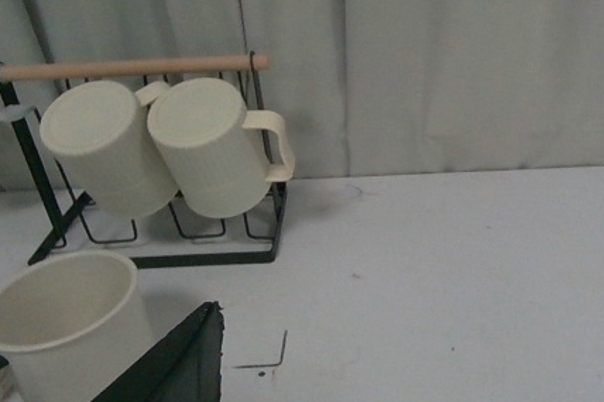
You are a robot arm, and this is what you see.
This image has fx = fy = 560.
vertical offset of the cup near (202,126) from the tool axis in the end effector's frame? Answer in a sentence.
In the gripper's own frame, the vertical correction needed to align with the cup near (202,126) is 10.9 centimeters down.
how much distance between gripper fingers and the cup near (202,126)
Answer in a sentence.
The straight-line distance between the gripper tips and the cup near (202,126) is 36.3 centimeters.
